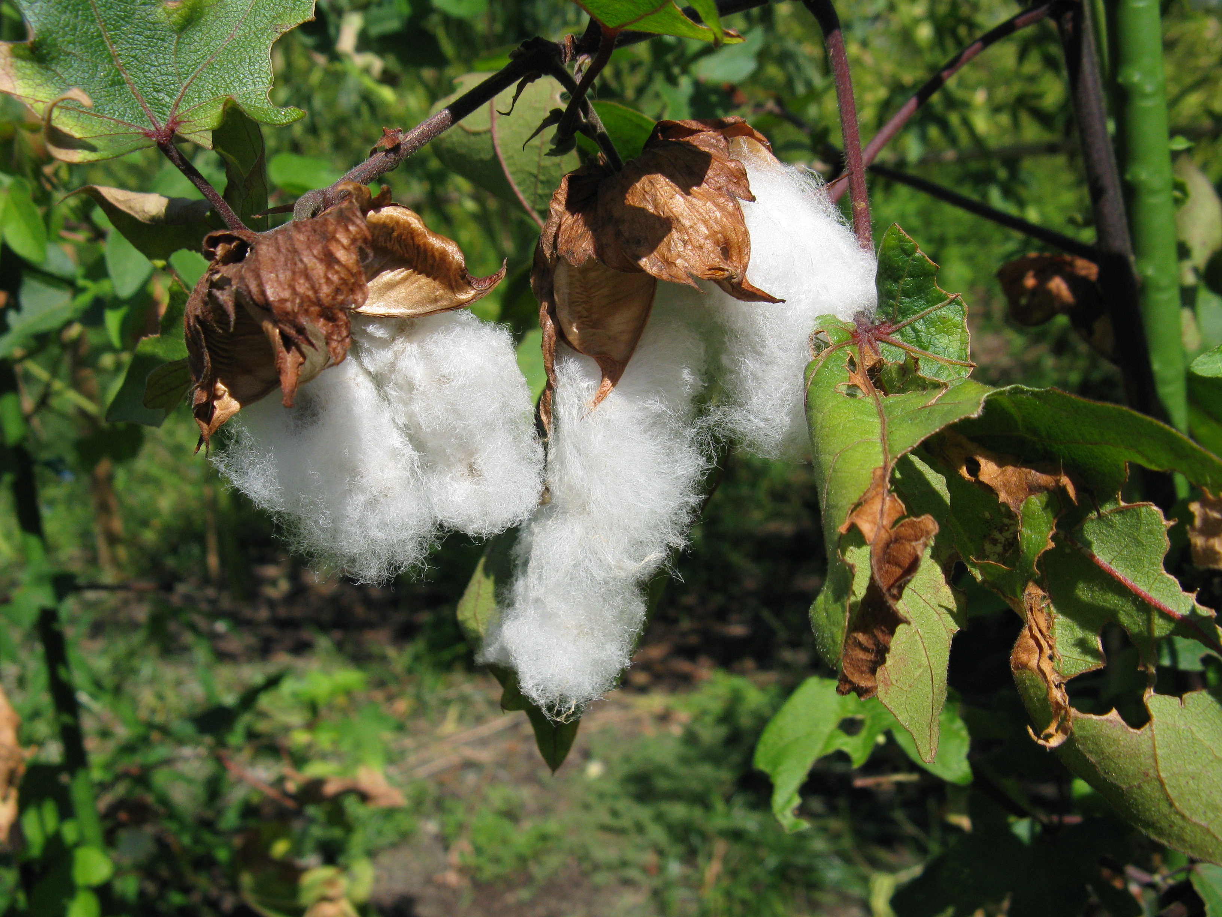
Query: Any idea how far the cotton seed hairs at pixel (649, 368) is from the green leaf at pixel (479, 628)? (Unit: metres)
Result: Somewhere around 0.069 metres.
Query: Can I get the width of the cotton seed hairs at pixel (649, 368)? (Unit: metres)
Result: Roughly 0.047 metres.
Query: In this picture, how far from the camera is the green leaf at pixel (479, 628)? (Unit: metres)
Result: 0.224 metres.
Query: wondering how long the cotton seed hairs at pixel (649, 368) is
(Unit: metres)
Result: I'd guess 0.106 metres.
